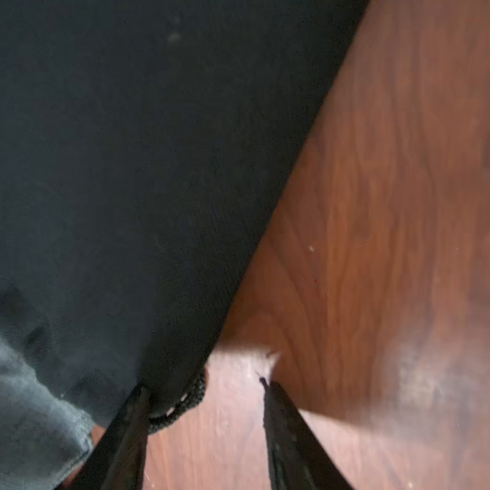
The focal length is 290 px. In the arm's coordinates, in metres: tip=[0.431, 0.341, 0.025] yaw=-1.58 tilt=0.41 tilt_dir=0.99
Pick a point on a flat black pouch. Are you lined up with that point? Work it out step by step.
Flat black pouch: at (79, 143)
Going straight down, the gripper lands at: (216, 387)
Gap right in the image ≈ -0.047 m
Gap up in the image ≈ 0.078 m
Image right, in the arm's axes = (cos(yaw), sin(yaw)) = (cos(-1.58), sin(-1.58)) = (-0.009, -1.000)
Image up, in the arm's axes = (-sin(yaw), cos(yaw)) = (1.000, -0.009)
Move = gap right × image right + gap up × image up = -0.047 × (-0.009, -1.000) + 0.078 × (1.000, -0.009) = (0.078, 0.046) m
New position = tip + move = (0.431, 0.341) + (0.078, 0.046) = (0.509, 0.387) m
Length of the move = √(0.078² + 0.046²) = 0.091 m
Lined up (within 0.02 m)? 0.091 ≥ 0.02, so no
